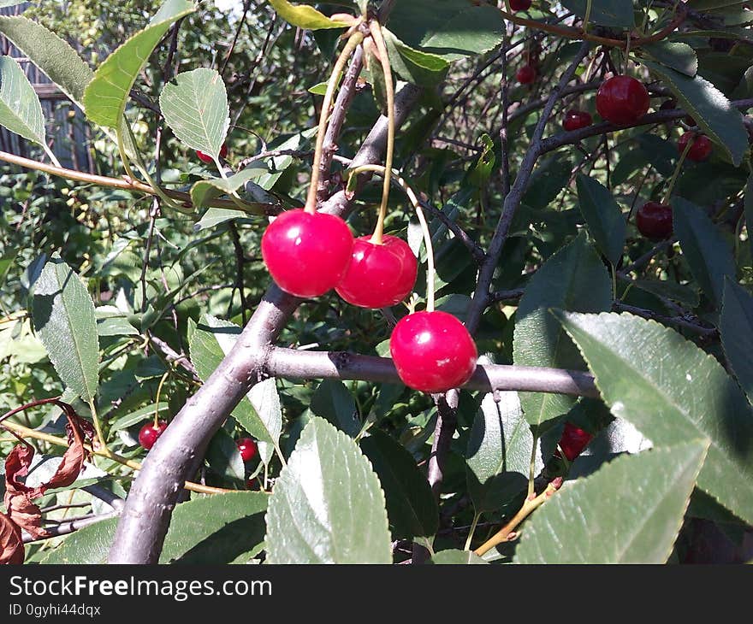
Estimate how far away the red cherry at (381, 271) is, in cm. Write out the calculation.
Edge pixels: (335, 287), (413, 287)
True size ≈ 1.9 cm
Size in pixels = 413 - 335 = 78 px
Focal length ≈ 920 px
Depth = focal length * true size / size in pixels = 920 * 1.9 / 78 = 22.4 cm
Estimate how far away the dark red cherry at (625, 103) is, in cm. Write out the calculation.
Edge pixels: (595, 100), (650, 100)
True size ≈ 2.1 cm
Size in pixels = 650 - 595 = 55 px
Depth = focal length * true size / size in pixels = 920 * 2.1 / 55 = 35.1 cm
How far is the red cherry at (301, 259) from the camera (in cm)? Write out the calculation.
Edge pixels: (260, 247), (353, 247)
True size ≈ 2.1 cm
Size in pixels = 353 - 260 = 93 px
Depth = focal length * true size / size in pixels = 920 * 2.1 / 93 = 20.8 cm
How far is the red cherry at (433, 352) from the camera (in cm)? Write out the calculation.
Edge pixels: (389, 350), (477, 350)
True size ≈ 2.1 cm
Size in pixels = 477 - 389 = 88 px
Depth = focal length * true size / size in pixels = 920 * 2.1 / 88 = 22.0 cm
